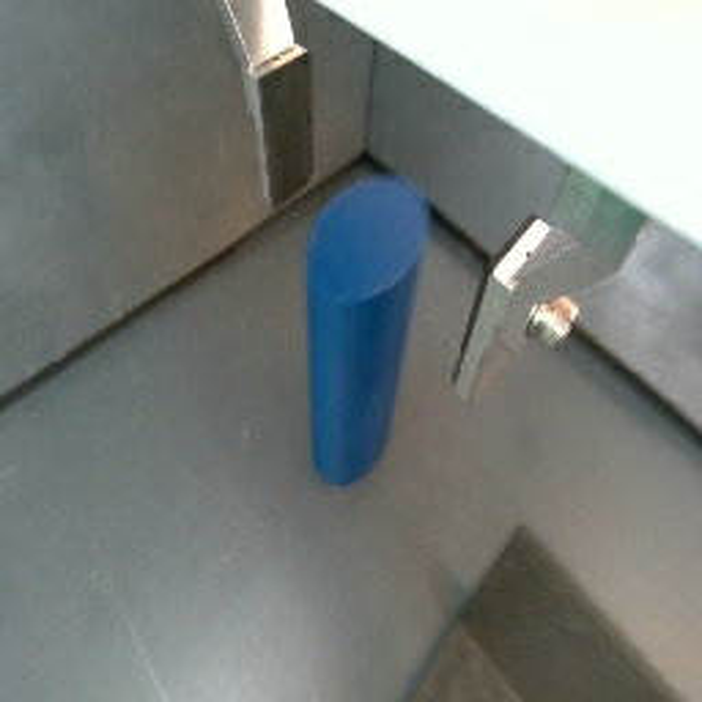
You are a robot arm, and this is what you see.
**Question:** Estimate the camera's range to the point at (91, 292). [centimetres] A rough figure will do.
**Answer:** About 24 centimetres.

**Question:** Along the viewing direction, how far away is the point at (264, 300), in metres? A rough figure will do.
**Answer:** About 0.27 metres.

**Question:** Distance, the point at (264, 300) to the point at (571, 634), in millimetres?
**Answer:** About 200 millimetres.

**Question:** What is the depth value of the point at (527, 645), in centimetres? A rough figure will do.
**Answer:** About 16 centimetres.

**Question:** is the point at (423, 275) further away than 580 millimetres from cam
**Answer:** No.

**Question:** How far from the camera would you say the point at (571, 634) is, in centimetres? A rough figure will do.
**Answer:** About 16 centimetres.

